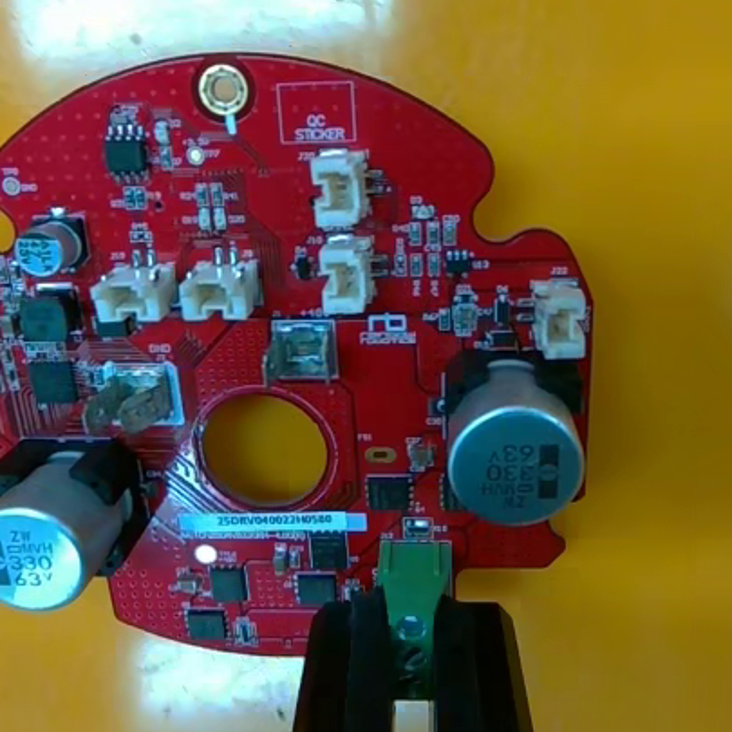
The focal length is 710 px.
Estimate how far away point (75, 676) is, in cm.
12.0
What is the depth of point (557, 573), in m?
0.113
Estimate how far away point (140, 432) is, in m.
0.104
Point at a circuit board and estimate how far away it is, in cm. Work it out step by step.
Pixel: (158, 248)
Opposite edges: (295, 60), (295, 653)
Apparent span = 653 - 60 = 593 px
Physical span ~ 8.9 cm
Depth = focal length * physical span / apparent span = 710 * 8.9 / 593 = 10.7 cm
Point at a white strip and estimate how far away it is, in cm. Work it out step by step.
Pixel: (194, 526)
Opposite edges: (179, 526), (365, 522)
Apparent span = sqrt((365 - 179)**2 + (526 - 522)**2) = 186 px
Physical span ~ 2.8 cm
Depth = focal length * physical span / apparent span = 710 * 2.8 / 186 = 10.7 cm
